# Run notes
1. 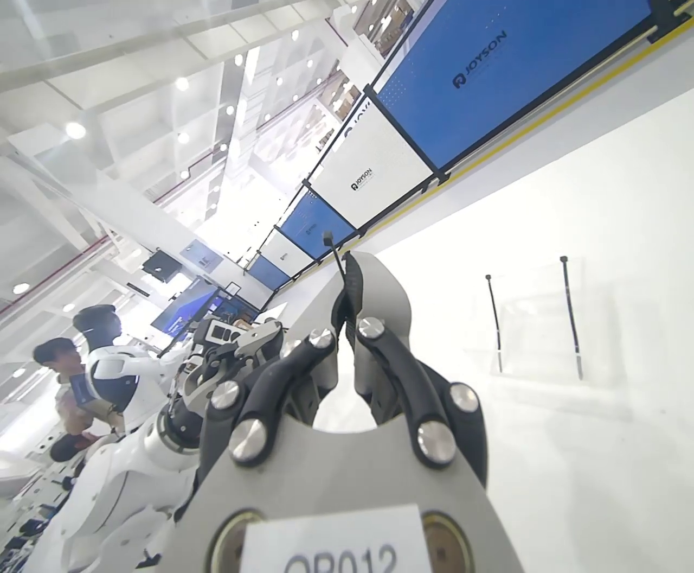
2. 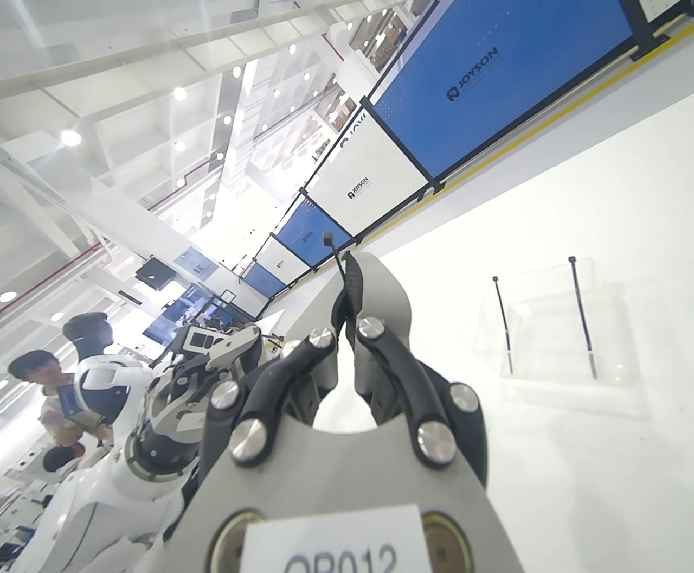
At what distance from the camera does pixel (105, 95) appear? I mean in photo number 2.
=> 4.57 metres
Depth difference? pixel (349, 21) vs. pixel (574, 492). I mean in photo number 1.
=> 6.77 metres
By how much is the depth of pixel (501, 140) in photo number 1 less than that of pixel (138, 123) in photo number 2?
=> 3.46 metres
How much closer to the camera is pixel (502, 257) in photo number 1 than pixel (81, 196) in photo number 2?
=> 4.41 metres
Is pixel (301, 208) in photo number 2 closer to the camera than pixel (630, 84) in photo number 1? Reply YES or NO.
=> NO
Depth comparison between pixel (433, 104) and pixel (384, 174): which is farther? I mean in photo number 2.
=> pixel (384, 174)
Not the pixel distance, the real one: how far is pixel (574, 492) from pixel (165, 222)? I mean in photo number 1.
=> 6.93 metres
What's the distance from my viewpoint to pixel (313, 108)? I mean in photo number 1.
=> 7.28 metres
